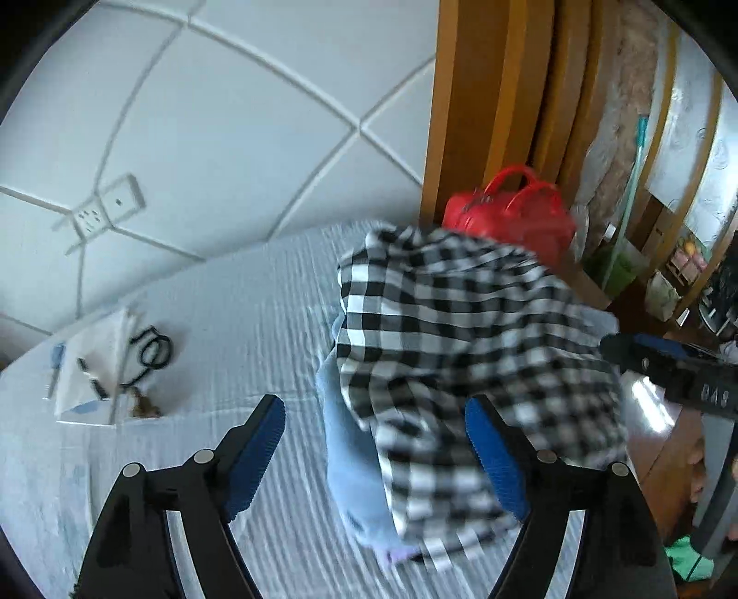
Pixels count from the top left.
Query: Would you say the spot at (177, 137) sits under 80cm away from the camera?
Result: yes
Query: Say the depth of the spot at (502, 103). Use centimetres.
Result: ~34.4cm
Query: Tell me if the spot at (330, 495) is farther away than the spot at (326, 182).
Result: no
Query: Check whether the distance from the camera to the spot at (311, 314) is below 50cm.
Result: yes
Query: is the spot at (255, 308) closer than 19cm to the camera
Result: no
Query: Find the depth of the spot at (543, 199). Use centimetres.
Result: ~43.2cm
